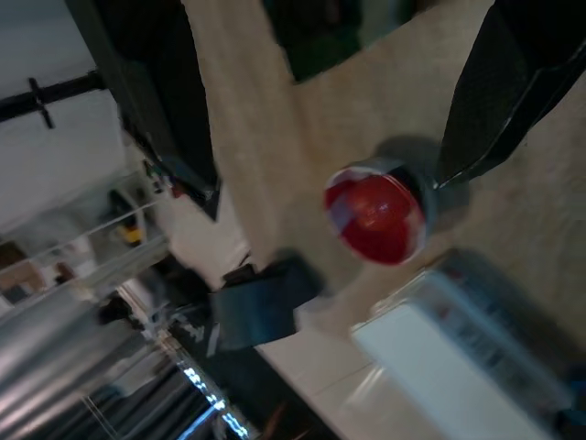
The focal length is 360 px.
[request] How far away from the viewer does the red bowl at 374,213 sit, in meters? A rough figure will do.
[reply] 0.43 meters
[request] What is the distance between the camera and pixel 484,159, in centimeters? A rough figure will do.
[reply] 9 centimeters
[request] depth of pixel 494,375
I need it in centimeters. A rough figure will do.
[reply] 37 centimeters
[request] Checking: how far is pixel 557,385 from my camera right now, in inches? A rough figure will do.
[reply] 15 inches
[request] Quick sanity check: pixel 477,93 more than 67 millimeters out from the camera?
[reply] yes
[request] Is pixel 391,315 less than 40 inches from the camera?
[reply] yes
